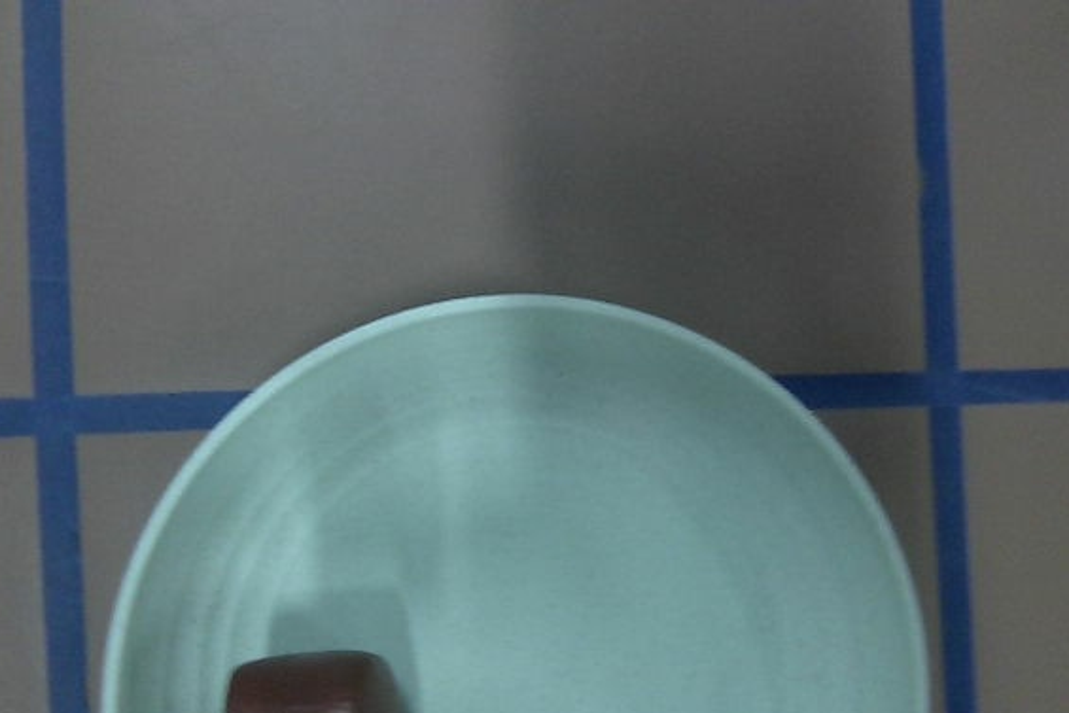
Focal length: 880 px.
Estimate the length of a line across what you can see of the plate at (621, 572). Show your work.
Real span ~ 18.9 cm
Edge pixels: (118, 601), (914, 601)
Apparent span = 914 - 118 = 796 px
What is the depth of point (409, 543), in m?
0.227
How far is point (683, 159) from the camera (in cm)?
24.0
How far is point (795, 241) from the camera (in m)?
0.244
